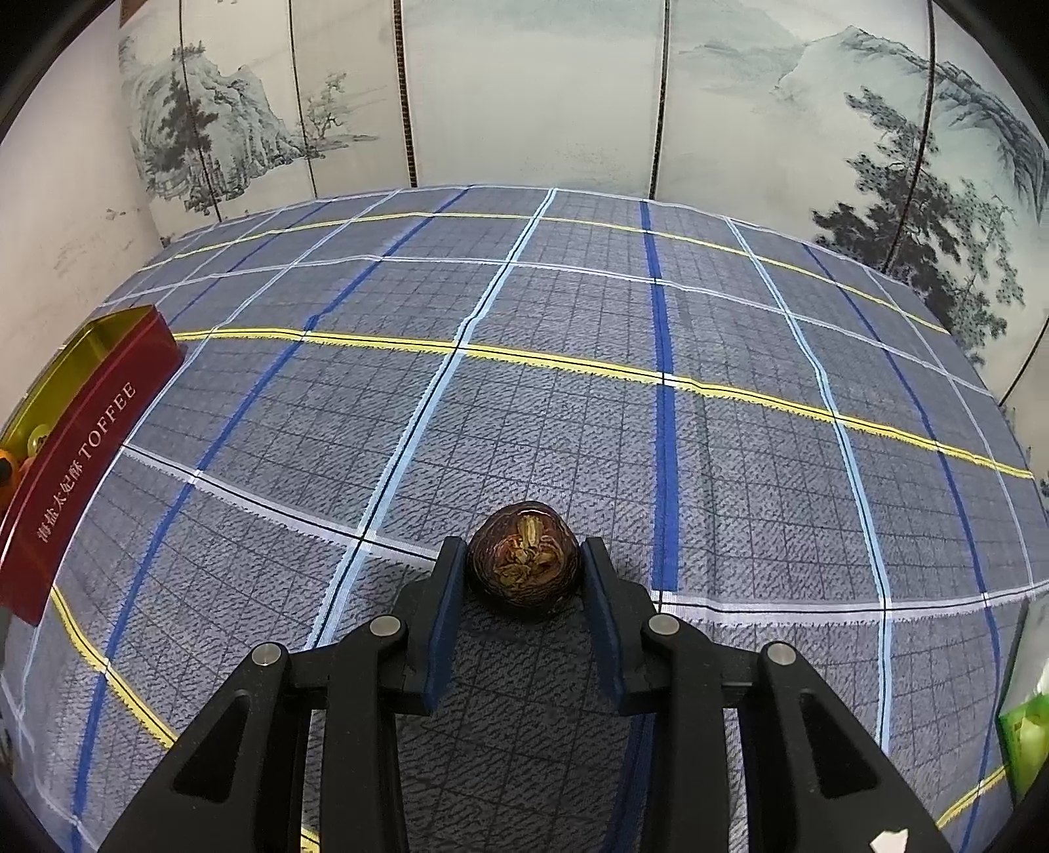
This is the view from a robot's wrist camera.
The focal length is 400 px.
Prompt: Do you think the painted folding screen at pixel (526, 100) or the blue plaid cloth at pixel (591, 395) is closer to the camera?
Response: The blue plaid cloth is nearer.

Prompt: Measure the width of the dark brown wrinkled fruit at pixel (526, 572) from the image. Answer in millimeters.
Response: roughly 33 mm

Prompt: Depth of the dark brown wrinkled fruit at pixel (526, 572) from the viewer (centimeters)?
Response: Estimated at 10.6 cm.

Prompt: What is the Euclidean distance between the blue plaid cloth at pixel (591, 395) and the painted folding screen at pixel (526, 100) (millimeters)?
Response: Straight line: 724 mm.

